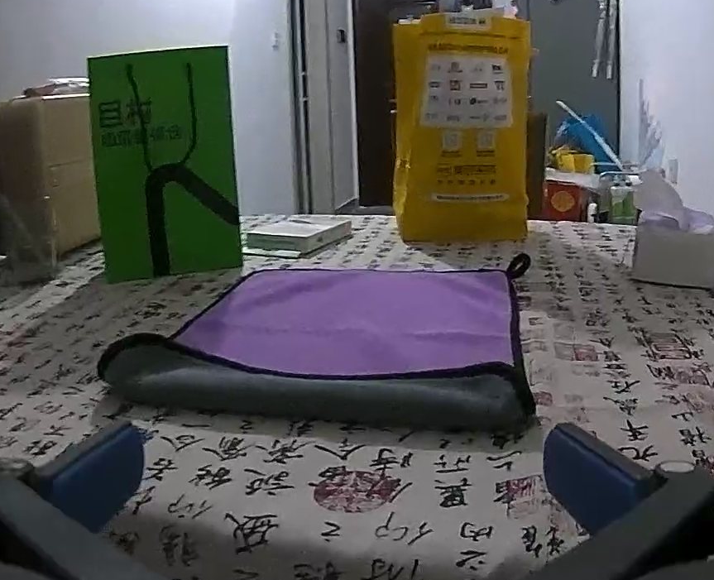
How far back from the lens is pixel [226, 14], in centimeters? Digits only.
295.9
I'd like the distance from the camera to pixel [238, 129]. [centimeters] Digits only.
316.2
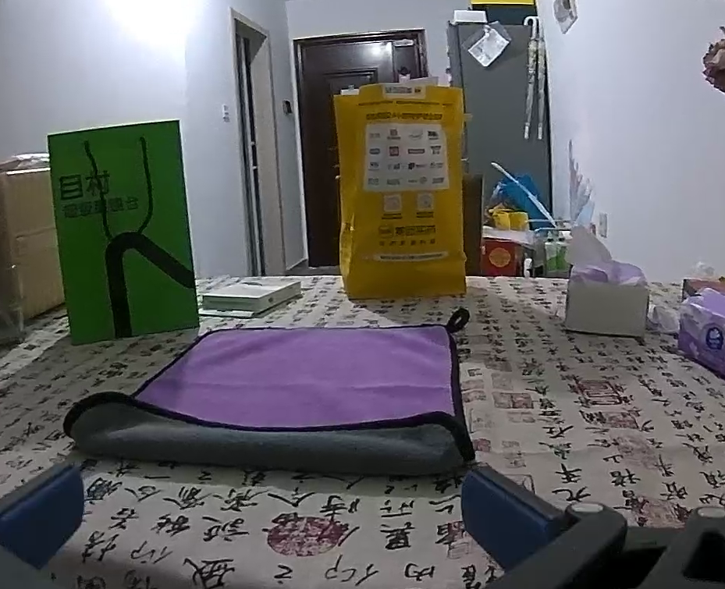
How far back from the lens is pixel [702, 44], in centimeters? Digits only.
102.6
I'd like the distance from the camera to pixel [194, 497]. [centimeters] Digits only.
33.5
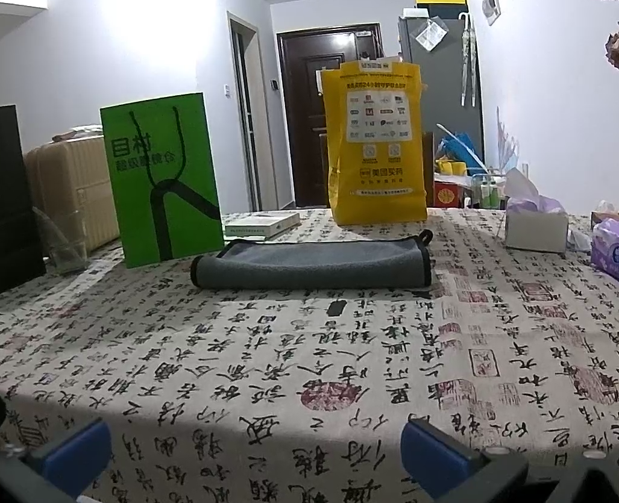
How far back from the lens is pixel [563, 321], in centimeters? Digits only.
40.0
I'd like the distance from the camera to pixel [178, 500]. [centimeters] Digits only.
30.3
